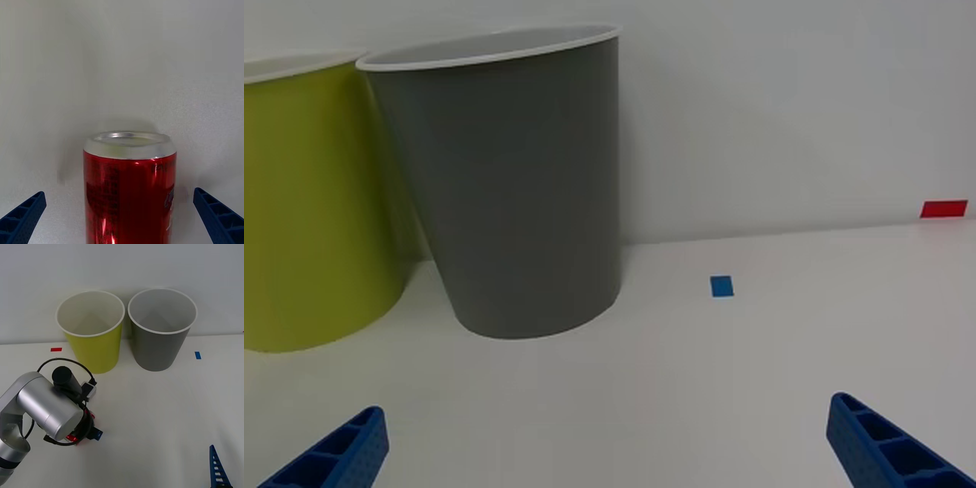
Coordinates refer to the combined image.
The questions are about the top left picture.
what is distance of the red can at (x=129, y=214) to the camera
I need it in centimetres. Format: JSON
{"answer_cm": 9.3}

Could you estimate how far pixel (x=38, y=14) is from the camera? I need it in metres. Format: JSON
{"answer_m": 0.135}

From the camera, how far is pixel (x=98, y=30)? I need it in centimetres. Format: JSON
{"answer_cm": 13.3}

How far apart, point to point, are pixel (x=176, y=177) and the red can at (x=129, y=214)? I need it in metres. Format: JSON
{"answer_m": 0.058}

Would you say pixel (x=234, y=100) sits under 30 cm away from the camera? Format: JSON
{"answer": true}

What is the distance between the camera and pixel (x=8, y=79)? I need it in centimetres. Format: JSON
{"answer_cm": 14.1}

